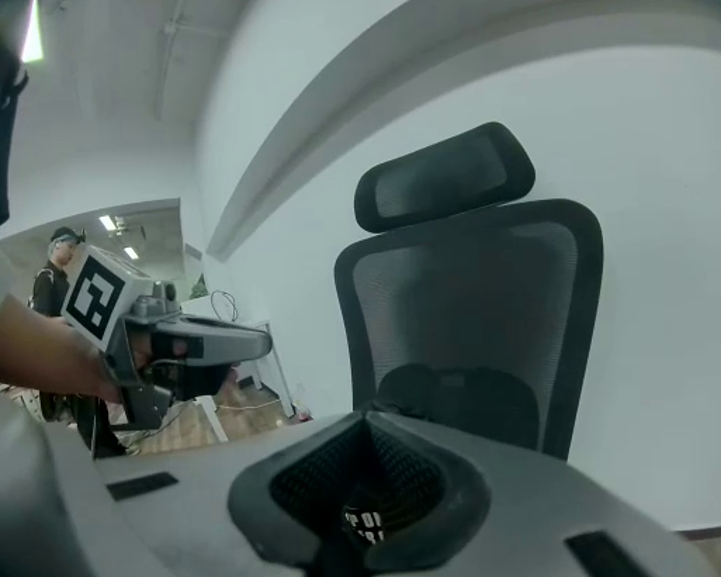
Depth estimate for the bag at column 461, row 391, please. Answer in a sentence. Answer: Relative to the camera, the bag at column 461, row 391 sits at a depth of 33.1 cm.
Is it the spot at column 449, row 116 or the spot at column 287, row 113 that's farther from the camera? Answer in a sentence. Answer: In terms of distance to the camera, between the spot at column 449, row 116 and the spot at column 287, row 113 the larger belongs to the spot at column 287, row 113.
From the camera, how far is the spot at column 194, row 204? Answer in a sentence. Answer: The spot at column 194, row 204 appears at a camera distance of 179.0 cm.
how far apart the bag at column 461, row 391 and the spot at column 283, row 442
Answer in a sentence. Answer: A straight line from the bag at column 461, row 391 to the spot at column 283, row 442 would be 35.9 cm long.
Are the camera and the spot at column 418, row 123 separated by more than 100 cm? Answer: no
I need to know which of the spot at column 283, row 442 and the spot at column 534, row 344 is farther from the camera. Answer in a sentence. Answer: Depth comparison of the spot at column 283, row 442 and the spot at column 534, row 344: the farther is the spot at column 534, row 344.
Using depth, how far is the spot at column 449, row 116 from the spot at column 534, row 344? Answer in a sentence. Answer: The spot at column 449, row 116 and the spot at column 534, row 344 are 49.1 cm apart.
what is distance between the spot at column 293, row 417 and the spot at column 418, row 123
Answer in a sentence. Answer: A straight line from the spot at column 293, row 417 to the spot at column 418, row 123 would be 174.1 cm long.
